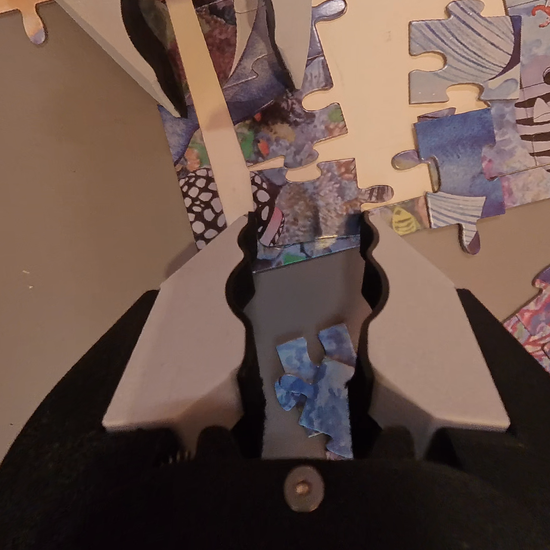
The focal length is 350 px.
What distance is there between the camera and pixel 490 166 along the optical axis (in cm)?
14.4

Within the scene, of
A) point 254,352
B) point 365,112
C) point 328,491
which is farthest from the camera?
point 365,112

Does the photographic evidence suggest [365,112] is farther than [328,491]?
Yes

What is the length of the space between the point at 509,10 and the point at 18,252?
0.241 metres

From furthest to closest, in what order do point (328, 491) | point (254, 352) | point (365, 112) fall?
point (365, 112), point (254, 352), point (328, 491)

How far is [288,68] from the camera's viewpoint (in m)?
0.125

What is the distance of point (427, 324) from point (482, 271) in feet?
0.311

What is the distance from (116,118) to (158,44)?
4.1cm

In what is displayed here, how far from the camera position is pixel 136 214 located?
16.0 centimetres

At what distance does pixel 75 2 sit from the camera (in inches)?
4.03

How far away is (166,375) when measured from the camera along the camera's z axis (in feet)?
0.241

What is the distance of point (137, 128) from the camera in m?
0.154

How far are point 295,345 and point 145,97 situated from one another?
12.8 cm

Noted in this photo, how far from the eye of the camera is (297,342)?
163 mm

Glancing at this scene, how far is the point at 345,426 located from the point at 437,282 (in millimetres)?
102

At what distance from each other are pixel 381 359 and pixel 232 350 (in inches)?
1.25

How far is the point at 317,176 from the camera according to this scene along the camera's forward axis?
0.151 metres

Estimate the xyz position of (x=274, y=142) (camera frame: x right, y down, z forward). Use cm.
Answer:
(0.0, -5.9, 15.0)

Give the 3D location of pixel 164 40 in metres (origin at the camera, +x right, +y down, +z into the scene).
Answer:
(-0.047, -0.101, 0.147)

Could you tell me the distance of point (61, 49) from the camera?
0.497 feet

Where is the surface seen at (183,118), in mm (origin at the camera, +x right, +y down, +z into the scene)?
(-39, -68, 150)
